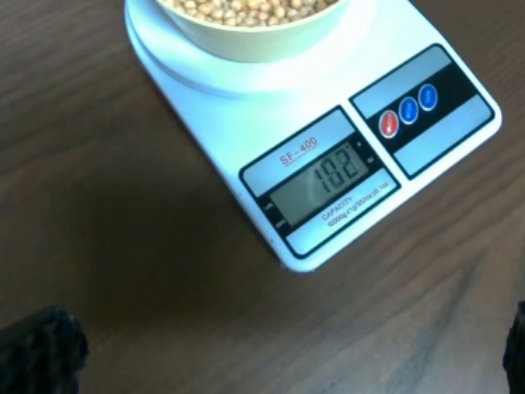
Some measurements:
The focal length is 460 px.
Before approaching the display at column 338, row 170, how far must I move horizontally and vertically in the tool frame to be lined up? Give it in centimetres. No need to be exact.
The gripper should go 2 cm to the right and 3 cm down.

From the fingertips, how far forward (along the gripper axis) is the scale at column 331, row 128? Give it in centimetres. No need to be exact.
It's 16 cm.

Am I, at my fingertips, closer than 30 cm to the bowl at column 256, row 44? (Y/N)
Y

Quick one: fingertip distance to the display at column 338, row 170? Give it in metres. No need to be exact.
Around 0.15 m, I'd say.

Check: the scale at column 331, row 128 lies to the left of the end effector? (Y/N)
N

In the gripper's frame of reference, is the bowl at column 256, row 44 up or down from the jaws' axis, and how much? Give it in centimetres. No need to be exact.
For the arm to point straight at the bowl at column 256, row 44, its up/down shift in the end effector's frame is 3 cm up.

